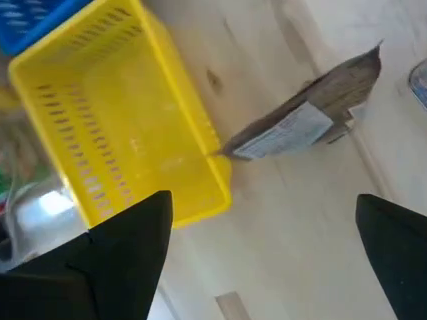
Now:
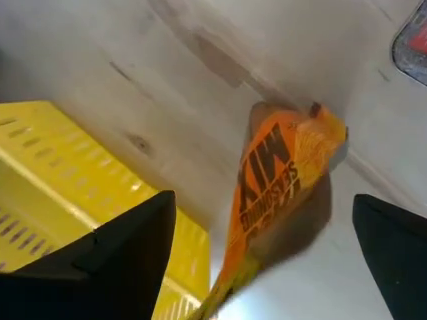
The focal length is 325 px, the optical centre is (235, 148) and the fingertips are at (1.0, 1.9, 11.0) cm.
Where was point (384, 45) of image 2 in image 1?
[406, 70]
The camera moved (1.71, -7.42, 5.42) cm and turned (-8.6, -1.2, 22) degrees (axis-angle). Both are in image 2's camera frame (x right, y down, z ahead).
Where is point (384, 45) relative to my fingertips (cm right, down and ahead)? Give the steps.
Same point in image 1: (406, 70)
Lens distortion: small
With the camera's turn undone = (406, 70) rotated by (8.6, 1.2, -22) degrees = (371, -50)
Parallax in y = -50 - 45 = -95 px
Pixels from centre = -50 - 148 = -198 px
Depth = (focal length * move down - pixels from centre * move ahead) / parallax = (325 * (-7.42) - (-198) * 5.42) / (-95) = (-2411.5 - (-1073.16)) / (-95) = -1338.34 / (-95) = 14.1 cm
Right of the camera = (x - centre x) * depth / focal length = (384 - 235) * 14.1 / 325 = 6.5 cm
Down from the camera = (y - centre y) * depth / focal length = (45 - 148) * 14.1 / 325 = -4.5 cm
From the fingertips = (right, down, depth) - fingertips = (6.5, -4.5, 14.1) - (1.0, 1.9, 11.0) = (5.5, -6.4, 3.1) cm
Between the fingers? no
